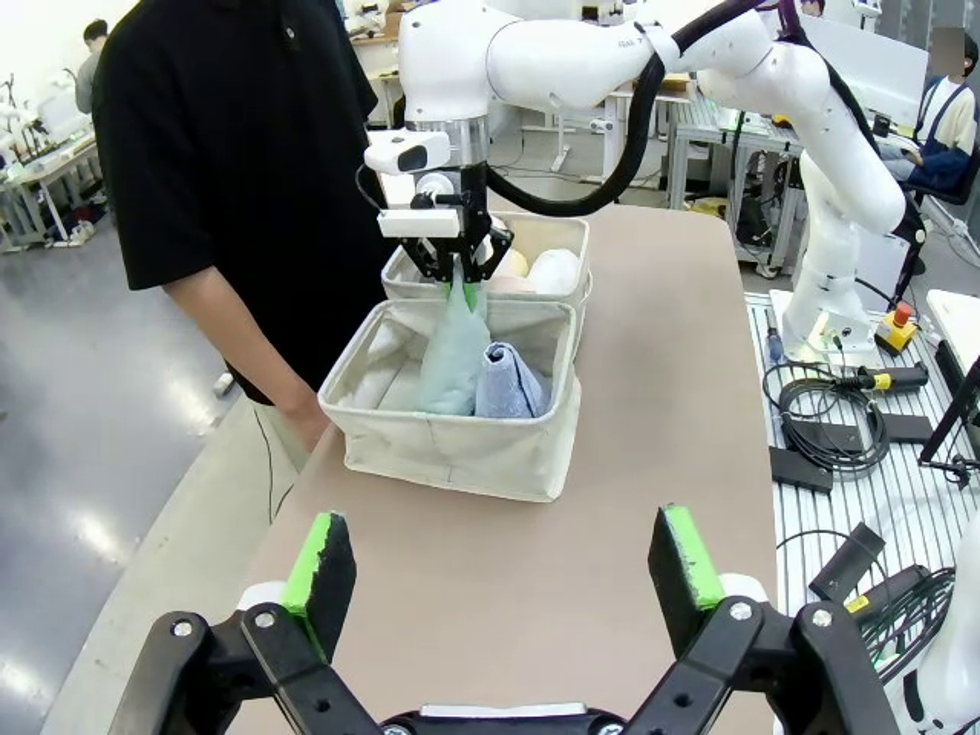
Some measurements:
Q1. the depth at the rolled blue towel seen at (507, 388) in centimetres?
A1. 54.8 cm

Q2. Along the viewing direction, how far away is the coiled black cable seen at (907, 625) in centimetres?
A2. 52.6 cm

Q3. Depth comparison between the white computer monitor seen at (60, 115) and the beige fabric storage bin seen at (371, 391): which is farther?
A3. the white computer monitor

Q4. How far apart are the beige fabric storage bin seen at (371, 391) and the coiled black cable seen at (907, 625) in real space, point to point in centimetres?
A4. 81.7 cm

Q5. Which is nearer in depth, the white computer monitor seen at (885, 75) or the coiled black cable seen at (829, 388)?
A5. the coiled black cable

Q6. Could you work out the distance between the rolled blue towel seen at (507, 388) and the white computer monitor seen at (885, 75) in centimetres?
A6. 237.6 cm

